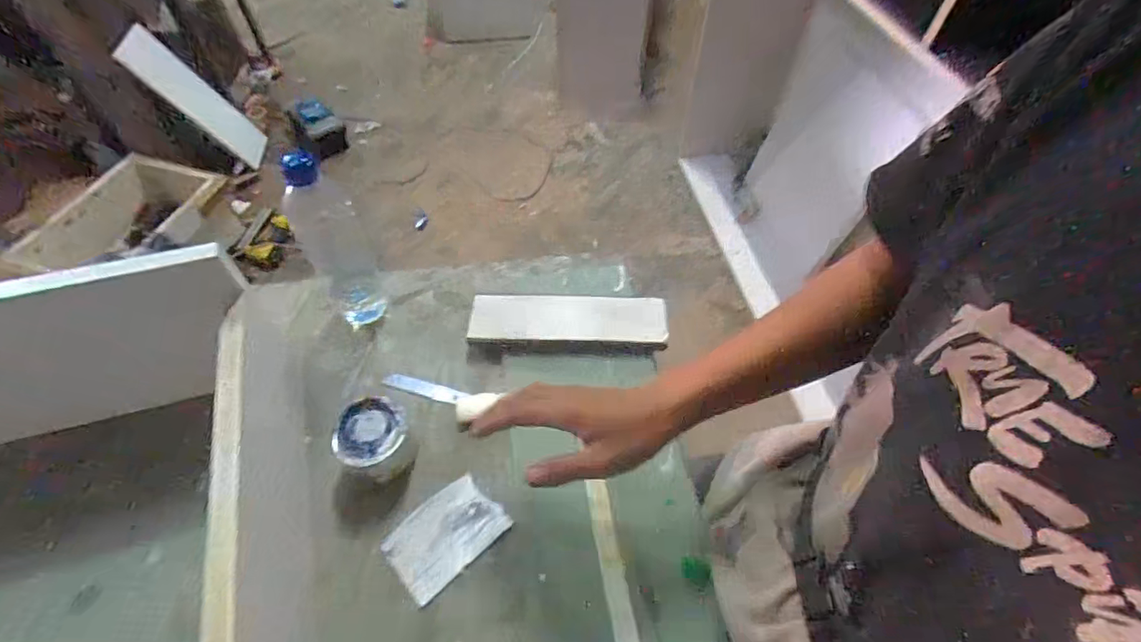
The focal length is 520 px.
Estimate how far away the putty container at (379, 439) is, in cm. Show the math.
Endpoints: (377, 396), (377, 483)
True size ≈ 8.9 cm
Apparent size = 483 - 396 = 87 px
Distance from the camera = focal length * true size / apparent size = 520 * 8.9 / 87 = 53.2 cm
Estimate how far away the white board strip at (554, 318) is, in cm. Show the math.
Endpoints: (468, 320), (668, 326)
True size ≈ 24.6 cm
Apparent size = sqrt((668 - 468)^2 + (326 - 320)^2) = 200 px
Distance from the camera = focal length * true size / apparent size = 520 * 24.6 / 200 = 64.0 cm
